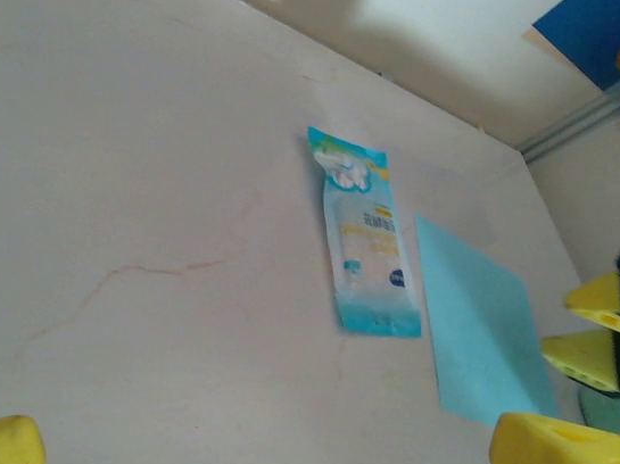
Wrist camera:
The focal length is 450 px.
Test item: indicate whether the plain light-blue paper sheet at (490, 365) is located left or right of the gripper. Right
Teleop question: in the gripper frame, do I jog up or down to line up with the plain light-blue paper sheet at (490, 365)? Down
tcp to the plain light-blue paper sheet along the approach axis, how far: 26.6 cm
